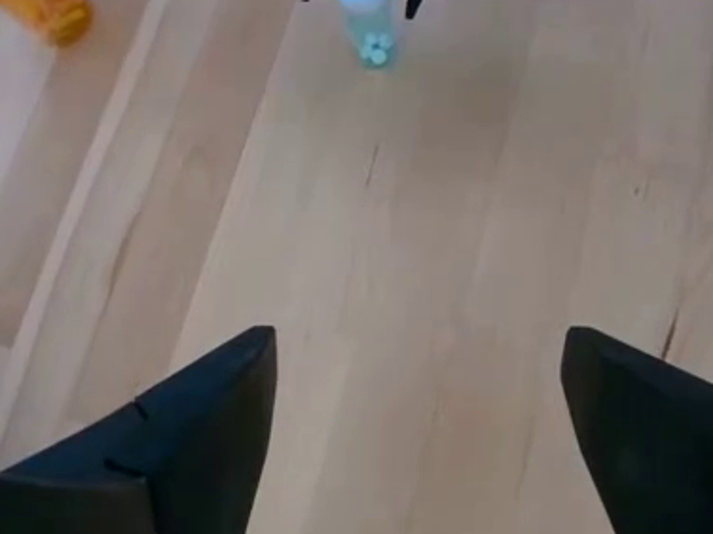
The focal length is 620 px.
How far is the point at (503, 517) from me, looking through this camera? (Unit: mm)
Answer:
roughly 286 millimetres
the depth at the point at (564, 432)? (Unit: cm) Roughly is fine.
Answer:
roughly 29 centimetres
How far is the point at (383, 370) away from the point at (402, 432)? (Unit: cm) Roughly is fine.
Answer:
roughly 3 centimetres
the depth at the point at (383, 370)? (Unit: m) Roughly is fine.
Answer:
roughly 0.31 metres
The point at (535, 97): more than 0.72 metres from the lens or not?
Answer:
no
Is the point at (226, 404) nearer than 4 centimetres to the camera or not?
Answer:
no
